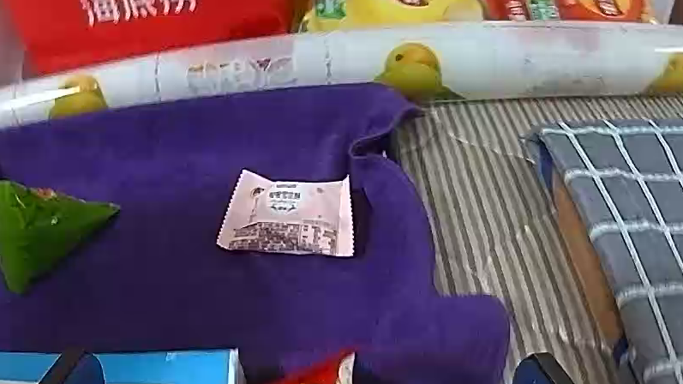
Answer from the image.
If a reach ended at the pink snowflake-crisp packet at (300, 219) instead of the green foil snack pouch, which way must the arm go to fix it, right or left?
left
If the photo were rotated a quarter turn counterclockwise, would the purple fleece cloth at (152, 281) end up nearer the top or bottom?
bottom
If the arm must stay on the far side of the pink snowflake-crisp packet at (300, 219) from the green foil snack pouch, which side of the pink snowflake-crisp packet at (300, 219) should it be on, right or left?
right
If the purple fleece cloth at (152, 281) were pushed to the right in the image, would it end up nearer the photo's centre?
yes
